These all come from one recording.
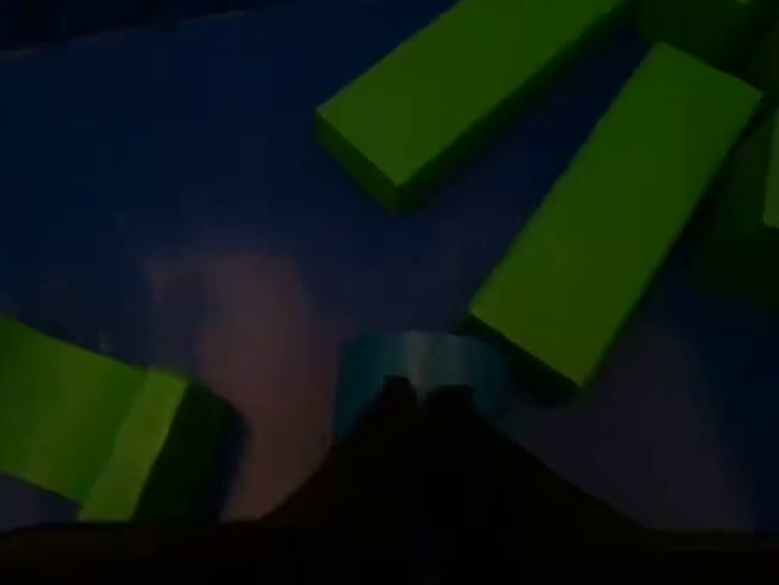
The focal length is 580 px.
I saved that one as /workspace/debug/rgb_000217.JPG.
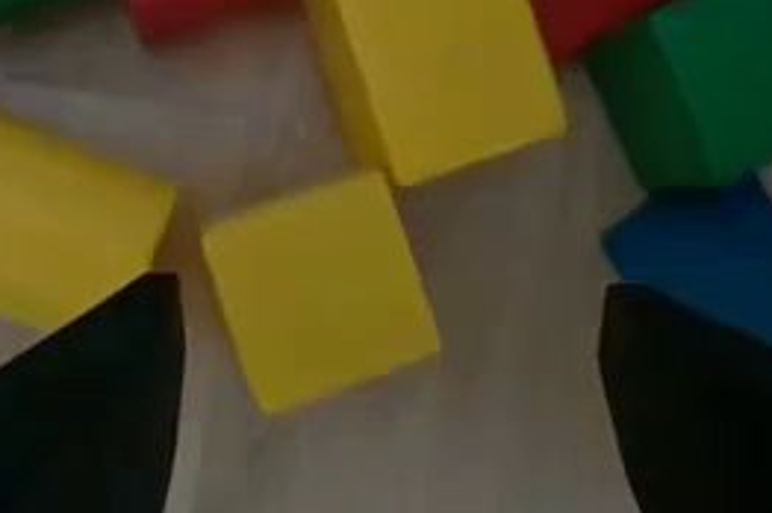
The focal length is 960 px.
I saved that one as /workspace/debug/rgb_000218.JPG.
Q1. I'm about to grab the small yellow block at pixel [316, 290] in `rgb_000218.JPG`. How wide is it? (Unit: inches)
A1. ~1.2 in

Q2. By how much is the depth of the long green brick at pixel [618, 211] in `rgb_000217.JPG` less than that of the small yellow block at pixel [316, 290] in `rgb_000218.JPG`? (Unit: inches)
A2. 1.2 in

